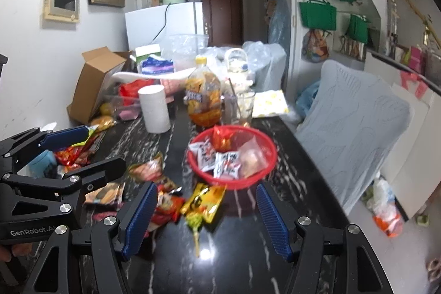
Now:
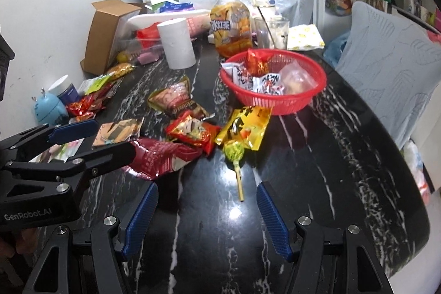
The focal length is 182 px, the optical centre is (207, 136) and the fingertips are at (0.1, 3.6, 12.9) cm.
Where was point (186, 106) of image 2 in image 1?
[159, 182]
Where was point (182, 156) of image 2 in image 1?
[155, 221]
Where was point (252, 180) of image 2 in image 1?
[207, 242]
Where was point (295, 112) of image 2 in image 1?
[248, 186]
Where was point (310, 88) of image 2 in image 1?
[261, 168]
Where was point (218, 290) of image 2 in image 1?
out of view
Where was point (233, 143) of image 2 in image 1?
[193, 215]
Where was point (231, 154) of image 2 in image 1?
[192, 223]
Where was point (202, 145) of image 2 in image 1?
[170, 214]
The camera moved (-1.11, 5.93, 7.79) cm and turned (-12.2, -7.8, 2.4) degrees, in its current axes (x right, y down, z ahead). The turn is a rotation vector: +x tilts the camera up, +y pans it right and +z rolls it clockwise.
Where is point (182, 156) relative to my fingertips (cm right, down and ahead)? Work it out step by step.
Match in image 1: (155, 221)
Lens distortion: too large to triangulate
Depth ≈ 21.7 cm
Right of the camera = (x - centre x) · depth / focal length = (182 - 207) · 21.7 / 182 = -3.0 cm
Down from the camera = (y - centre y) · depth / focal length = (156 - 136) · 21.7 / 182 = 2.4 cm
From the fingertips = (right, down, depth) - fingertips = (-3.0, 2.4, 21.7) - (0.1, 3.6, 12.9) = (-3.1, -1.2, 8.8) cm
If I closed now, would that point be between the fingertips? no
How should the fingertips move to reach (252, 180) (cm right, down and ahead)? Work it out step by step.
Match in image 1: (207, 242)
Lens distortion: too large to triangulate
Depth ≈ 20.8 cm
Right of the camera ≈ 5.4 cm
Down from the camera ≈ 5.3 cm
From the fingertips = (right, down, depth) - fingertips = (5.4, 5.3, 20.8) - (0.1, 3.6, 12.9) = (5.3, 1.7, 7.9) cm
If I closed now, would that point be between the fingertips? no
